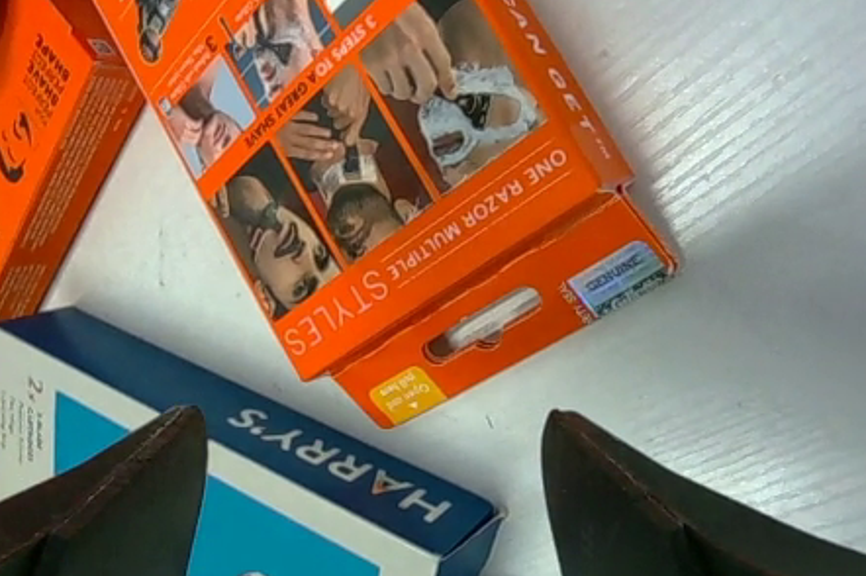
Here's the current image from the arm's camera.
the orange Gillette Fusion pack at (410, 173) forward offset from the gripper tips along the tool axis - 0.062 m
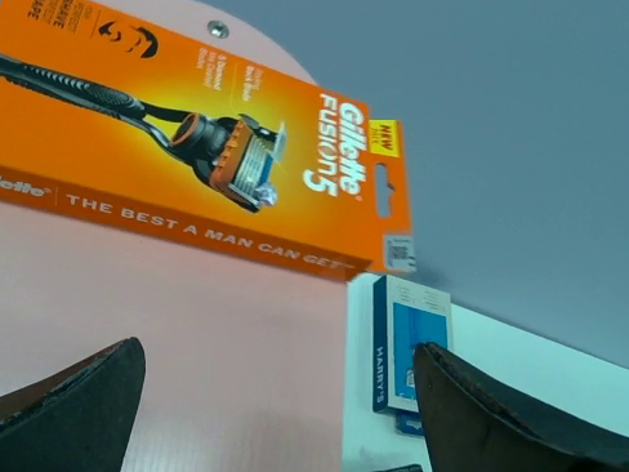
the orange pack at (92, 114) forward offset from the gripper tips along the tool axis - 0.084 m
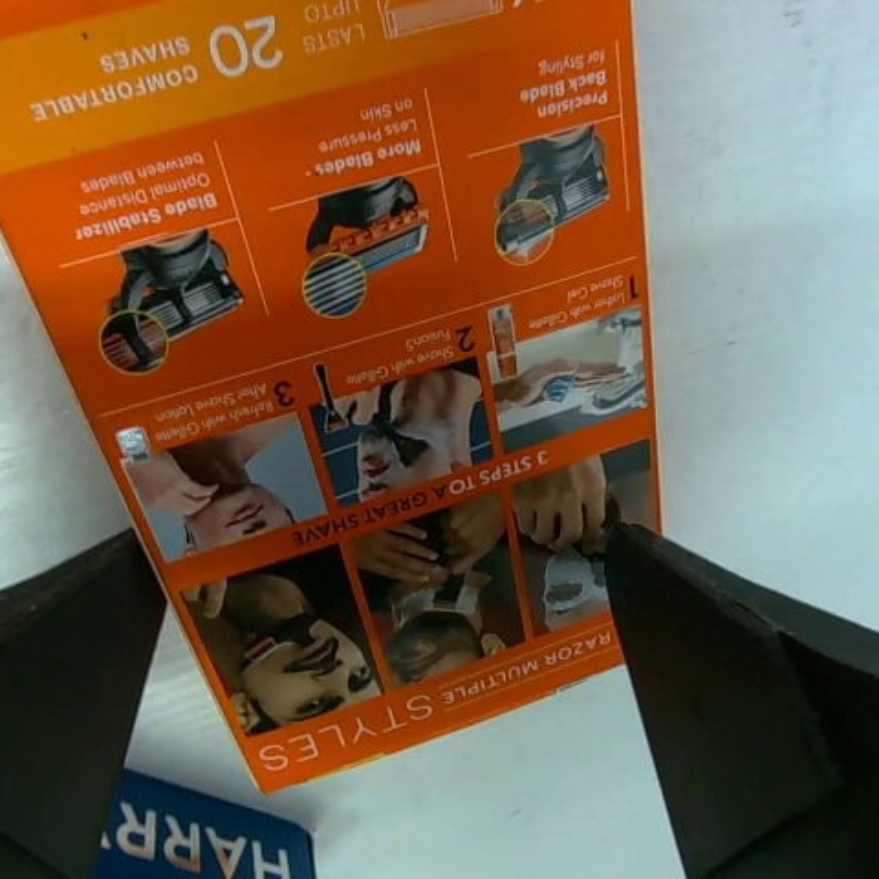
the orange pack at (325, 238) forward offset from the gripper tips along the tool axis - 0.011 m
